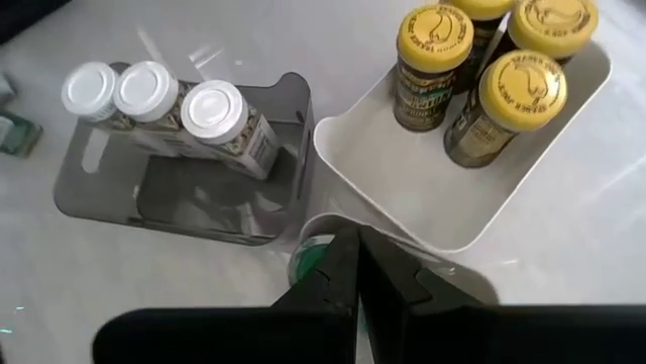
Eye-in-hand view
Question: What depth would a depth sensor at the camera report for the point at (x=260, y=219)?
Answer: about 12.5 inches

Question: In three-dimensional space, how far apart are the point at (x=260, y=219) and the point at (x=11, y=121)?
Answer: about 12.5 inches

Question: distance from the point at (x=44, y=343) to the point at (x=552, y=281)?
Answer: about 18.6 inches

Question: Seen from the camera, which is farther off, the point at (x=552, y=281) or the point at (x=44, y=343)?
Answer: the point at (x=44, y=343)

